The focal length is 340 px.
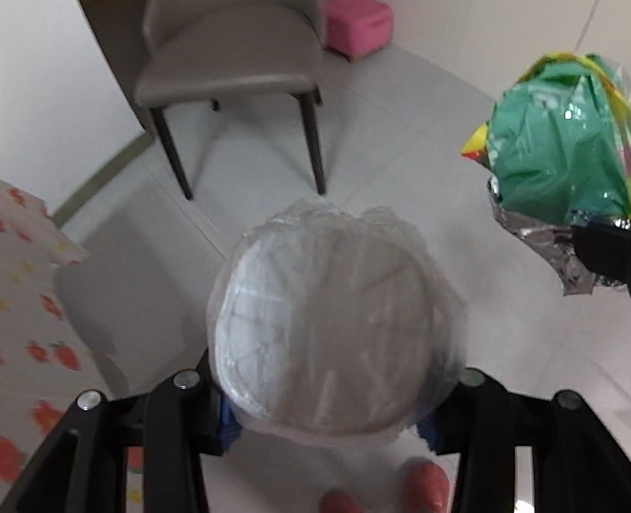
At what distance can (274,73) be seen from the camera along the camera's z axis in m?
0.642

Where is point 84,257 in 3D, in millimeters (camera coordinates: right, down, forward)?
(-480, 11, 590)

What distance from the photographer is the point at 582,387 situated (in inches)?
28.03

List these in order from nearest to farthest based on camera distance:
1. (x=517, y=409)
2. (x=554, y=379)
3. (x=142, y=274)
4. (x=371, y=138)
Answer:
1. (x=517, y=409)
2. (x=554, y=379)
3. (x=142, y=274)
4. (x=371, y=138)

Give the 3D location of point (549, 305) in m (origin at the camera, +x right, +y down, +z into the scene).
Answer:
(0.679, 0.159, 0.820)

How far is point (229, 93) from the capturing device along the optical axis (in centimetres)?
67.2

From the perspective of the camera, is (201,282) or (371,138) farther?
(371,138)

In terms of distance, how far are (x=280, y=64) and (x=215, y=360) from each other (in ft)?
2.397

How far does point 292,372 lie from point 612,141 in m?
0.101

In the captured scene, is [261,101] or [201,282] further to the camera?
[261,101]

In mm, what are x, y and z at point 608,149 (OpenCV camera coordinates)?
(80, -27, 64)

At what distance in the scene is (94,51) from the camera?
0.745 meters

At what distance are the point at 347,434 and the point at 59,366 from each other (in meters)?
0.445

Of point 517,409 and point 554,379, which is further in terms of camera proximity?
point 554,379

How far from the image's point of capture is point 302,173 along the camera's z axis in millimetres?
1053

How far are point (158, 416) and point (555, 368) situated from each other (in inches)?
40.31

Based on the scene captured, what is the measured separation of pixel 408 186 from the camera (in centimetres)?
100.6

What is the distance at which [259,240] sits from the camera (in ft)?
0.241

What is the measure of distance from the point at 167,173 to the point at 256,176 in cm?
34.1

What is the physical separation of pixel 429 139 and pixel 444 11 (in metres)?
0.560

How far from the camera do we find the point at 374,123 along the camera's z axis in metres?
1.120

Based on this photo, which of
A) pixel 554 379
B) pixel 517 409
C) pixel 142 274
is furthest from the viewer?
pixel 142 274

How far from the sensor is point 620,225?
0.063m
